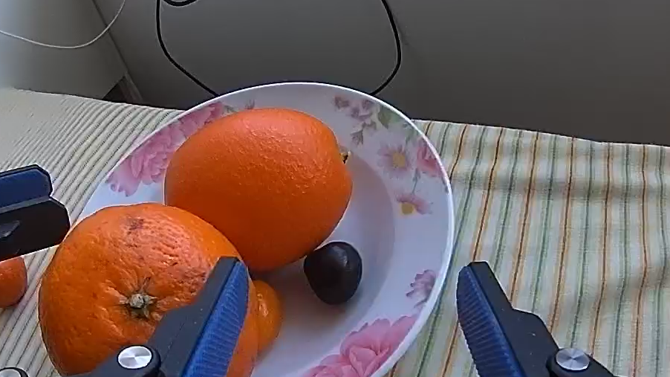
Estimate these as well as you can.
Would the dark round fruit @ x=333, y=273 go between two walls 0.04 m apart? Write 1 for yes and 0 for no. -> 1
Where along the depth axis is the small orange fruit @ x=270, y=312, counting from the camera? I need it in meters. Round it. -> The depth is 0.15 m.
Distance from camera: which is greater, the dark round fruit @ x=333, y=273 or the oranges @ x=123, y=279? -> It would be the dark round fruit.
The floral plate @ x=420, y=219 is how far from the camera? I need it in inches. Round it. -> Around 7 in.
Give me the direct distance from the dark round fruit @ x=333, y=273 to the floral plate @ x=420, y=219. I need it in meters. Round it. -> They're about 0.04 m apart.
